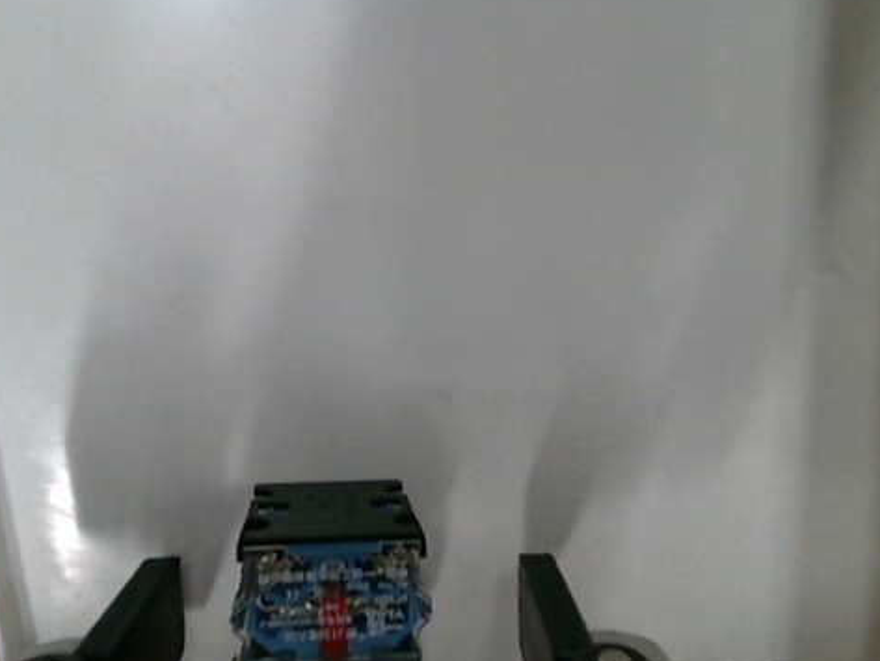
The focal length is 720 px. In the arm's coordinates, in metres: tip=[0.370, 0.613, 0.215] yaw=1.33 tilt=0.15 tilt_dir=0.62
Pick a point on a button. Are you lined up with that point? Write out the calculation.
Button: at (333, 609)
Going straight down, the gripper lands at: (349, 579)
Error right in the image: about -0.004 m
Error up in the image: about 0.012 m (measured in the arm's xy plane; from this camera angle, the point appears below the landing spot)
Image right, in the arm's axes = (cos(yaw), sin(yaw)) = (cos(1.33), sin(1.33)) = (0.238, 0.971)
Image up, in the arm's axes = (-sin(yaw), cos(yaw)) = (-0.971, 0.238)
Move = error right * image right + error up * image up = -0.004 * (0.238, 0.971) + 0.012 * (-0.971, 0.238) = (-0.013, -0.001) m
New position = tip + move = (0.370, 0.613) + (-0.013, -0.001) = (0.357, 0.612) m
Distance to move = sqrt((-0.013)^2 + (-0.001)^2) = 0.013 m
Lined up (within 0.02 m)? 0.013 < 0.02, so yes
